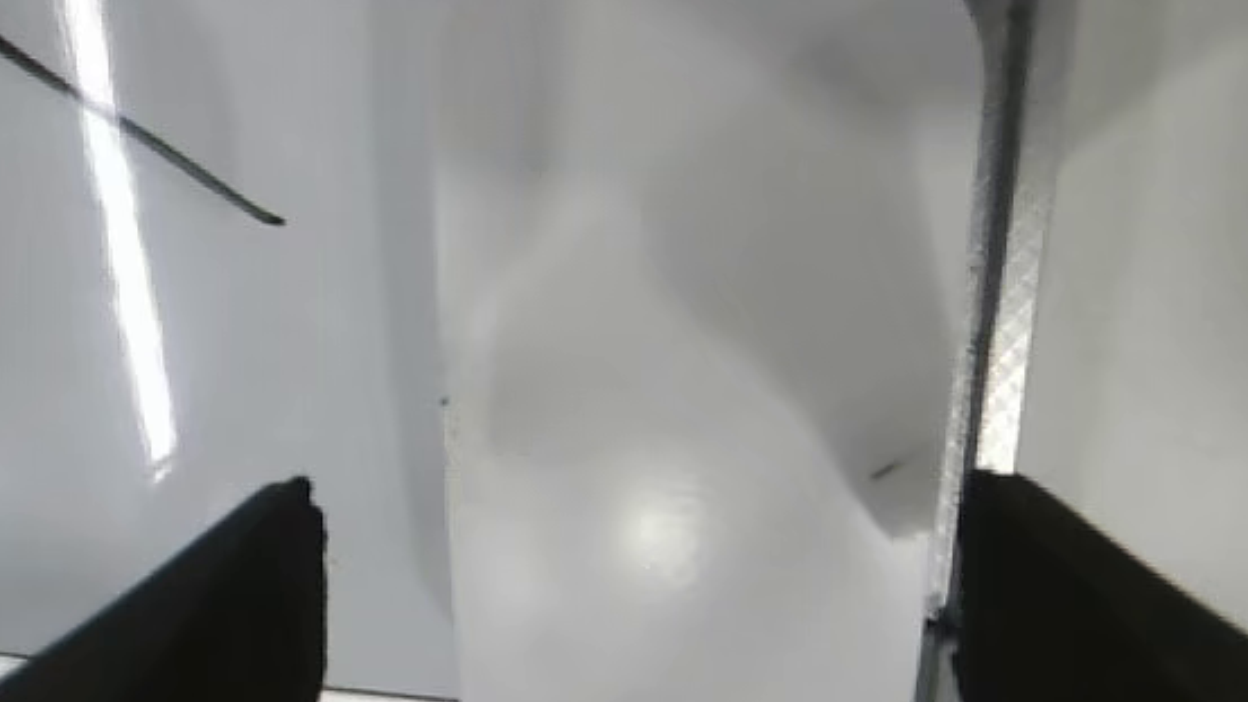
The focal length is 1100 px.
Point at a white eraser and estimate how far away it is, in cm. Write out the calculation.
Position in the image: (698, 382)
Opposite edges: (448, 390), (954, 403)
Apparent size = √((954 - 448)² + (403 - 390)²) = 506 px
True size ≈ 6.1 cm
Depth = focal length · true size / apparent size = 1100 · 6.1 / 506 = 13.3 cm
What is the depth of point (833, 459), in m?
0.133
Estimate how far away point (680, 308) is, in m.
0.130
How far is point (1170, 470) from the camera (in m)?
0.173
